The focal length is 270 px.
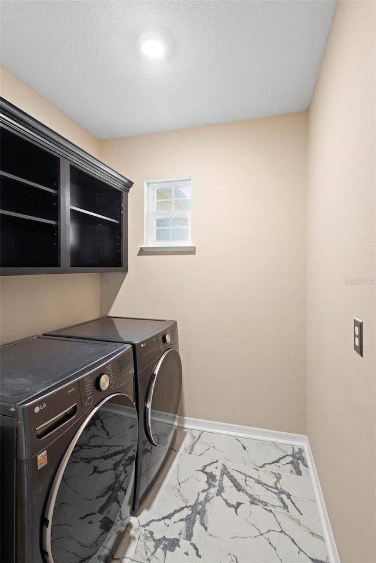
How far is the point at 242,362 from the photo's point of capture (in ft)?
7.45

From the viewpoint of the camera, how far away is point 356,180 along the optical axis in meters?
1.02

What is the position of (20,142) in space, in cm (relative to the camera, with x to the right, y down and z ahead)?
(-89, -74, 146)

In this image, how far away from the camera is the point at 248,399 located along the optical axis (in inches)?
89.2

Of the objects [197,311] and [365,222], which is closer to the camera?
[365,222]

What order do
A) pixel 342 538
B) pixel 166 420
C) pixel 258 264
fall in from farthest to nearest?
pixel 258 264
pixel 166 420
pixel 342 538

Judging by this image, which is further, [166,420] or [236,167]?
[236,167]

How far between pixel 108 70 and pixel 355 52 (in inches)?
53.7

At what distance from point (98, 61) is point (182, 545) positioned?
2.67 meters

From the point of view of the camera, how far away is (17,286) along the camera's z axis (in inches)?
68.2

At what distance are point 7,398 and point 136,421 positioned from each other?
691 millimetres

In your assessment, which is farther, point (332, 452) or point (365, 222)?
point (332, 452)

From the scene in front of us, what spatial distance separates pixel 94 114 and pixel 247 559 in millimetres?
2968

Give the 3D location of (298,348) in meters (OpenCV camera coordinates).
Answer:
(0.86, 0.53, 2.15)

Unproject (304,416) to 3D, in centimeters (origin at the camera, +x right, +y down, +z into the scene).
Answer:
(91, 106, 215)

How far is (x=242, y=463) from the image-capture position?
6.40ft

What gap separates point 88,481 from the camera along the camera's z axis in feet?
3.39

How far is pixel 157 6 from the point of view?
1.28 m

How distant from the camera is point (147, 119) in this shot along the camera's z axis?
88.2 inches

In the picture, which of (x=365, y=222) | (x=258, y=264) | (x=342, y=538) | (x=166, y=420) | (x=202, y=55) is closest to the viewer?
(x=365, y=222)

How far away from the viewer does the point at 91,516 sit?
108cm

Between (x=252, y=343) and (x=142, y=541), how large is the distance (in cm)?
141

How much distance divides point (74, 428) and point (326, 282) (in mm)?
1351
